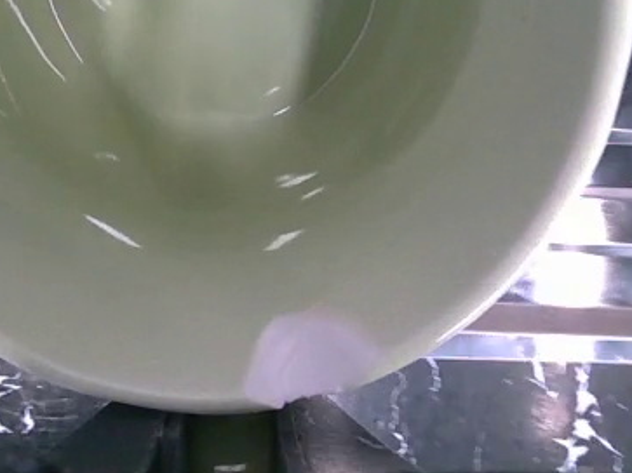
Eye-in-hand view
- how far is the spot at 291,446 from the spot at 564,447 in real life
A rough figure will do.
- 24 cm.
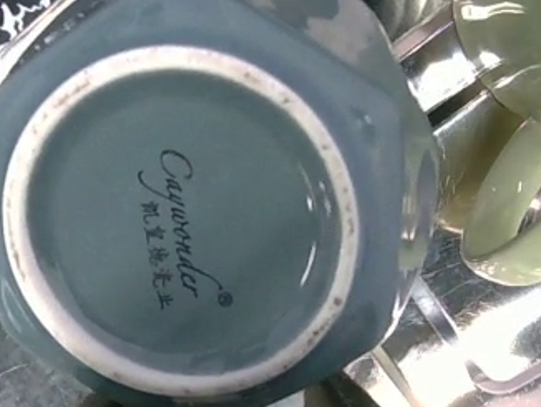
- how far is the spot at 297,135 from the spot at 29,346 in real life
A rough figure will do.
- 5 cm.
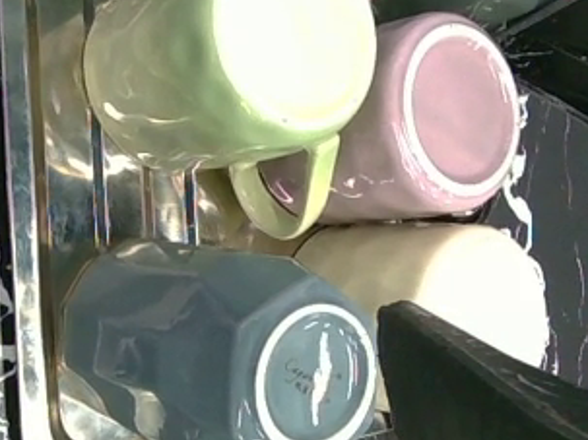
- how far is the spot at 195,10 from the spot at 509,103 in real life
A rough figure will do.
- 16 cm.
